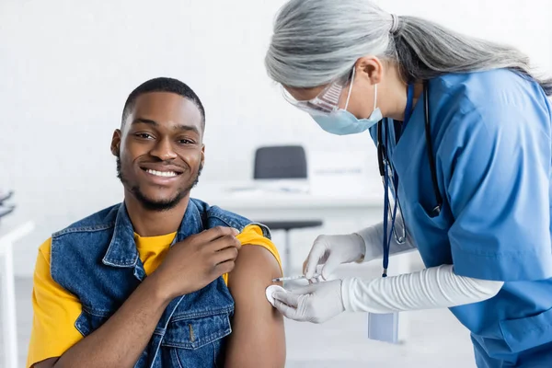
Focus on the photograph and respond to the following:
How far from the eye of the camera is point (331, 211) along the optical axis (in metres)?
2.51

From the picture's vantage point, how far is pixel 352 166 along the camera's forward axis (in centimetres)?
262

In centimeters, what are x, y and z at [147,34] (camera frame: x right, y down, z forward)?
(-82, -96, 372)

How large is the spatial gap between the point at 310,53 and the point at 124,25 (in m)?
2.94

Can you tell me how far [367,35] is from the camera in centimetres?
107

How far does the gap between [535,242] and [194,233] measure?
27.7 inches

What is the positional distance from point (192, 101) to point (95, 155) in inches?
105

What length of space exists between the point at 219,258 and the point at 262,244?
0.15 metres

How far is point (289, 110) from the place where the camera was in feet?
12.5

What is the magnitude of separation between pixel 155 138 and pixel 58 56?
2794mm

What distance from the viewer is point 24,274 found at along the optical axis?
385 cm

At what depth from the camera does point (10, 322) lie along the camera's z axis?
5.99ft

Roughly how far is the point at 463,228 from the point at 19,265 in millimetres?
3494

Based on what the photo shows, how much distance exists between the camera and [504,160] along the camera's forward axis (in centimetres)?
98

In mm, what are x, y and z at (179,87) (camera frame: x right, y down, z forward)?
(-216, -216, 1305)

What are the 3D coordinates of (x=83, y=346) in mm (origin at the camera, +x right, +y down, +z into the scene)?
(-368, 310, 1108)

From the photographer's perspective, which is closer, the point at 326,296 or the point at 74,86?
the point at 326,296

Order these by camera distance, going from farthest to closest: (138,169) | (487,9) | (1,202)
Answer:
(487,9) > (1,202) > (138,169)

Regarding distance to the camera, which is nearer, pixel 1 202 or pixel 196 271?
pixel 196 271

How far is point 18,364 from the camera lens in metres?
2.50

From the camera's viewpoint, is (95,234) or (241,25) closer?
(95,234)

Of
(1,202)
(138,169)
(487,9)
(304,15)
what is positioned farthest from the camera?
(487,9)

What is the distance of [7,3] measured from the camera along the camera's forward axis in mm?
3672
